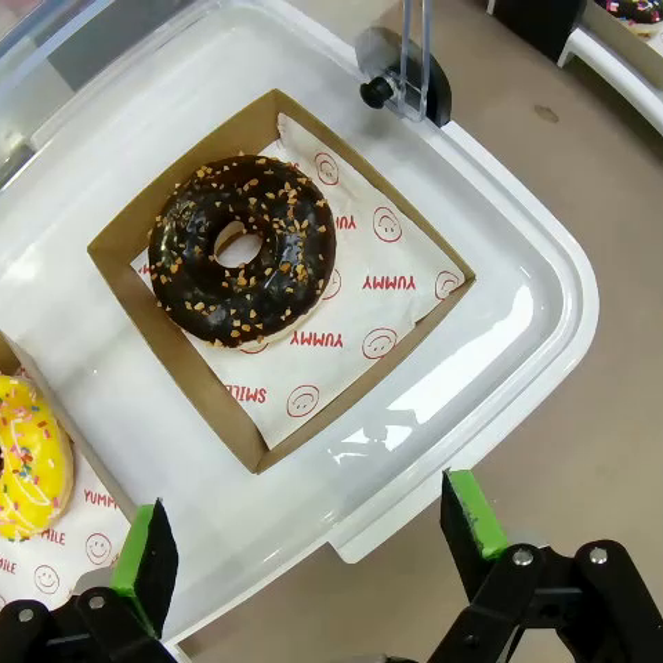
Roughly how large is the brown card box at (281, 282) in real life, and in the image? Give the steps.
Real span: about 14.8 cm
Endpoints: (174, 163), (374, 385)
Span in pixels = sqrt((374 - 174)^2 + (385 - 163)^2) = 299 px
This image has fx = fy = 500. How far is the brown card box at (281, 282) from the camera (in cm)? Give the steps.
Depth = focal length * real span / span in pixels = 500 * 14.8 / 299 = 24.7 cm
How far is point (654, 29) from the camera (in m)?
0.213
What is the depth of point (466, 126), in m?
0.253
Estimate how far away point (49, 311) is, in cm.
27.3
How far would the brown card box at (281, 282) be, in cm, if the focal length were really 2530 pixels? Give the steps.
Depth = focal length * real span / span in pixels = 2530 * 14.8 / 299 = 125.2 cm
